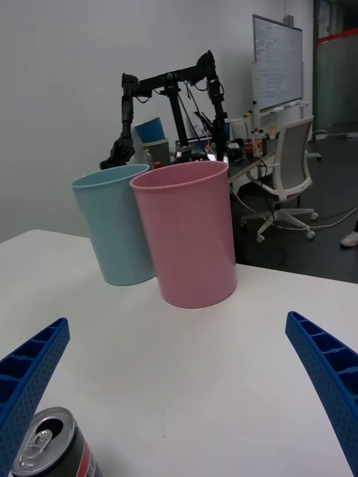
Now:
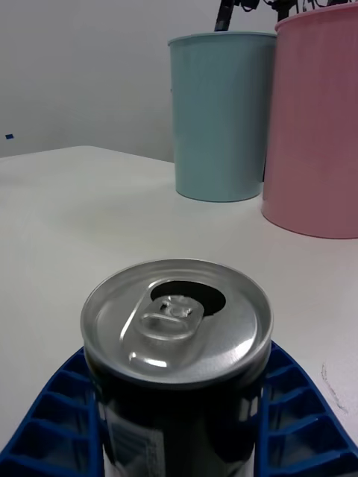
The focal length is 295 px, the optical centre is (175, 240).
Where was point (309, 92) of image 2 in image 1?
[154, 227]
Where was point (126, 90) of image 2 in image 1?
[65, 156]
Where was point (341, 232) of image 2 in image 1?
[203, 302]
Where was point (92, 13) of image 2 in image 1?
[21, 100]
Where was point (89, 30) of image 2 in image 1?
[21, 115]
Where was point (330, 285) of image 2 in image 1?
[184, 351]
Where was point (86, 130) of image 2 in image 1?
[35, 200]
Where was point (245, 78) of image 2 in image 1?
[125, 205]
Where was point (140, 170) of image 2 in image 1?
[78, 255]
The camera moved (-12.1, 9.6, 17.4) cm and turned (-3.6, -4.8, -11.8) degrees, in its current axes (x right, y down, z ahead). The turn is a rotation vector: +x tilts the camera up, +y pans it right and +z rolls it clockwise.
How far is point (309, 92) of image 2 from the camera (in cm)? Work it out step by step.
Same point in image 1: (154, 227)
Lens distortion: too large to triangulate
Depth by eye ~ 29.1 cm
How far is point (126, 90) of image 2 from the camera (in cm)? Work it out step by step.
Same point in image 1: (65, 156)
Lens distortion: small
Corrected for the turn = (65, 156) rotated by (3.6, 4.8, 11.8) degrees = (111, 120)
Parallax in y = 120 - 90 = 30 px
Pixels from centre = 120 - 240 = -120 px
Depth = (focal length * move down - pixels from centre * move ahead) / parallax = (295 * 9.6 - (-120) * 17.4) / 30 = (2832 - (-2088)) / 30 = 4920 / 30 = 164.0 cm
